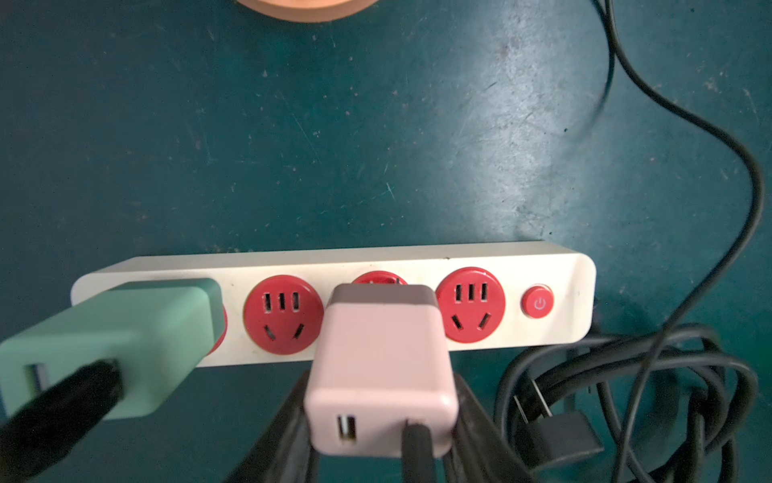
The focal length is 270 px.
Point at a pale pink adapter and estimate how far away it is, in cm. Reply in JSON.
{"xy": [382, 384], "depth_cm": 6.9}
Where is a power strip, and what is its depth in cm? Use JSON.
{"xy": [543, 267], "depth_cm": 13.3}
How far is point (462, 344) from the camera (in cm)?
13.6
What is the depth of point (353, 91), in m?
0.140
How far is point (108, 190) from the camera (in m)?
0.137
